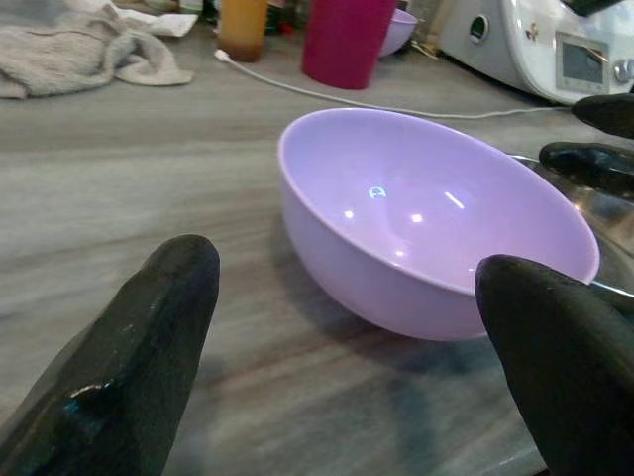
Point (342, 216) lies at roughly 220 mm from the camera.
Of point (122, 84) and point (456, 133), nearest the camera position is point (456, 133).
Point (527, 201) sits 207 mm from the camera.
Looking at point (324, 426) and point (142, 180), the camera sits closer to point (324, 426).
